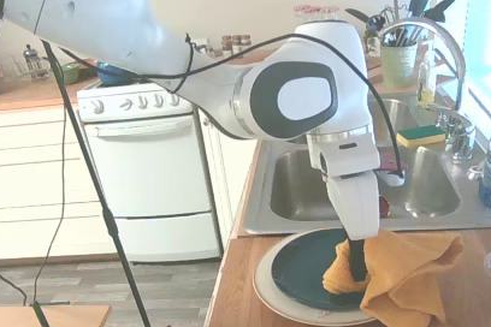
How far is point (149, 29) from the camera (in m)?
0.51
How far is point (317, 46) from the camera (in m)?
0.55
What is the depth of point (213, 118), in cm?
63.1
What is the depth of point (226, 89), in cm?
58.7
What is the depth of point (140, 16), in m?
0.46
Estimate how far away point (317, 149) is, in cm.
59.8
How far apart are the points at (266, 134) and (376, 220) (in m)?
0.17
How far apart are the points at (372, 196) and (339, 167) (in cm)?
5.1
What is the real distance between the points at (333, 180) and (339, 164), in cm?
2.4
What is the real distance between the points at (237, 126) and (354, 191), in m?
0.17
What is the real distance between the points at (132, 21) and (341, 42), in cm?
23.8
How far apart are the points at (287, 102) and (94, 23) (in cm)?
20.8
